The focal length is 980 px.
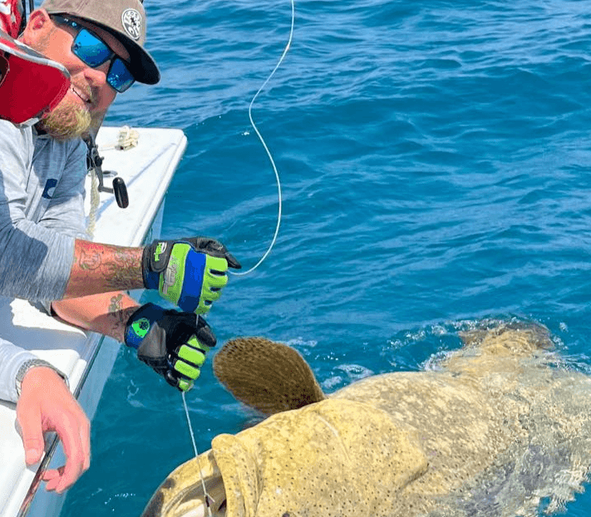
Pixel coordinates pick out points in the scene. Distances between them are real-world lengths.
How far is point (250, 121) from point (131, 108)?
1506mm

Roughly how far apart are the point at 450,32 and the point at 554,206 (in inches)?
248

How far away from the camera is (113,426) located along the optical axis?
4.95m

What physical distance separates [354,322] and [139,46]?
278 cm

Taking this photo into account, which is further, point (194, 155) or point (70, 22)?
point (194, 155)

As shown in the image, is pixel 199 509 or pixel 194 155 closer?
pixel 199 509

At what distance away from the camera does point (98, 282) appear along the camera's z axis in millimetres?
3718

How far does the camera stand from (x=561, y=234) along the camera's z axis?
727 cm

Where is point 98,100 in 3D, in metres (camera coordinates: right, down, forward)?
(-0.81, -0.65, 4.01)

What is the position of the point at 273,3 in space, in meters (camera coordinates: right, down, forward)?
(-0.36, -4.07, 15.68)

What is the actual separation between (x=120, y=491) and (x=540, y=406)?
6.43 feet

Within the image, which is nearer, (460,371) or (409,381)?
(409,381)

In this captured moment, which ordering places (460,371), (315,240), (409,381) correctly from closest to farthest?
1. (409,381)
2. (460,371)
3. (315,240)

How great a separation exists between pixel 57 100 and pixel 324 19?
1177 cm

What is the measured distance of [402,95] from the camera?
10.7m

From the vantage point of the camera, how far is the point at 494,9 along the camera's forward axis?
14.5 metres

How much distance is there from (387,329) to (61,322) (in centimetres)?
260

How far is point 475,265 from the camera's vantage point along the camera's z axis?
691 cm

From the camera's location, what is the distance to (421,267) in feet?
22.6

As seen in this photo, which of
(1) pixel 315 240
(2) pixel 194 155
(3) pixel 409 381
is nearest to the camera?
(3) pixel 409 381

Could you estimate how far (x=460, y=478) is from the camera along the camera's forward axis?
3816 mm

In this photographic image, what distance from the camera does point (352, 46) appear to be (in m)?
13.0

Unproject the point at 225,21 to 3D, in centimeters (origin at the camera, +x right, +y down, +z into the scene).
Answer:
(-104, -354, 1460)
